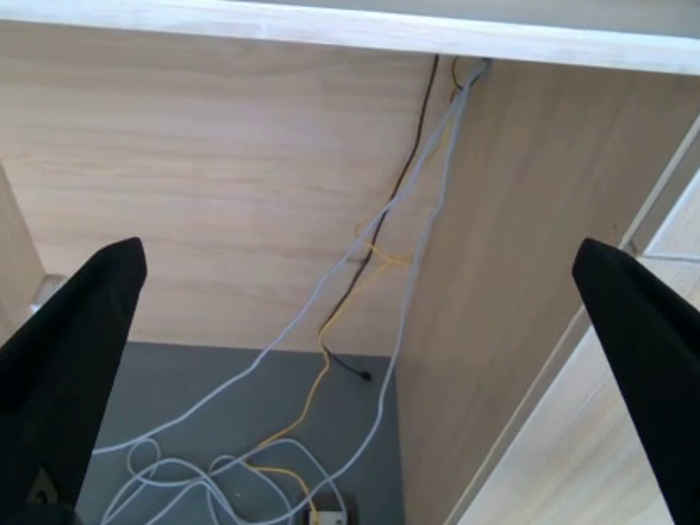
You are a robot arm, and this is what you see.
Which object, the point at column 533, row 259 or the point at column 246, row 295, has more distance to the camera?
the point at column 246, row 295

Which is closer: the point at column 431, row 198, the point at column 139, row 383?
the point at column 431, row 198

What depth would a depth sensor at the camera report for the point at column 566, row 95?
52.3 centimeters

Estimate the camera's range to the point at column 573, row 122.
50.4 centimeters

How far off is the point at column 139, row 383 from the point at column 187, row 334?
14.4 centimeters

